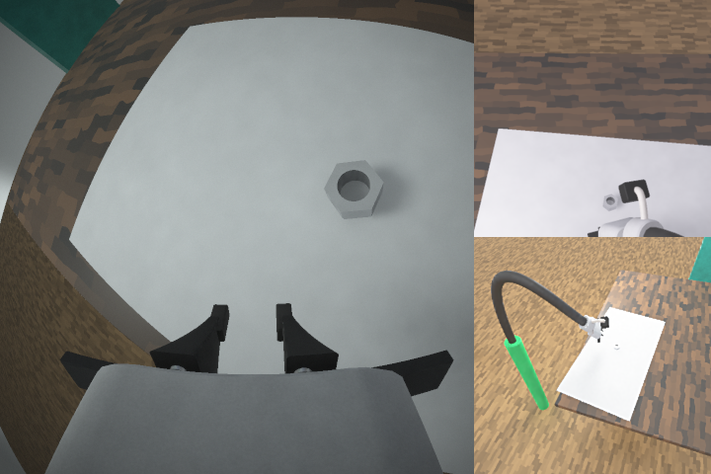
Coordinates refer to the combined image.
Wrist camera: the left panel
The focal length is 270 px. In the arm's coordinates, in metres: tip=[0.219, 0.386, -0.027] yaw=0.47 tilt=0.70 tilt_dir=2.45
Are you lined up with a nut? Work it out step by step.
Nut: pixel (350, 175)
Spot straight below the gripper: (290, 303)
Offset right in the picture ≈ 0.047 m
Offset up in the picture ≈ 0.078 m
Picture right, in the arm's axes = (cos(yaw), sin(yaw)) = (cos(0.47), sin(0.47)) = (0.892, 0.453)
Picture up, in the arm's axes = (-sin(yaw), cos(yaw)) = (-0.453, 0.892)
Move = offset right · picture right + offset up · picture up = 0.047 · (0.892, 0.453) + 0.078 · (-0.453, 0.892) = (0.007, 0.091) m
Target = tip + move = (0.219, 0.386) + (0.007, 0.091) = (0.226, 0.477) m
Length of the move = √(0.007² + 0.091²) = 0.091 m
Lined up (within 0.02 m)? 0.091 ≥ 0.02, so no
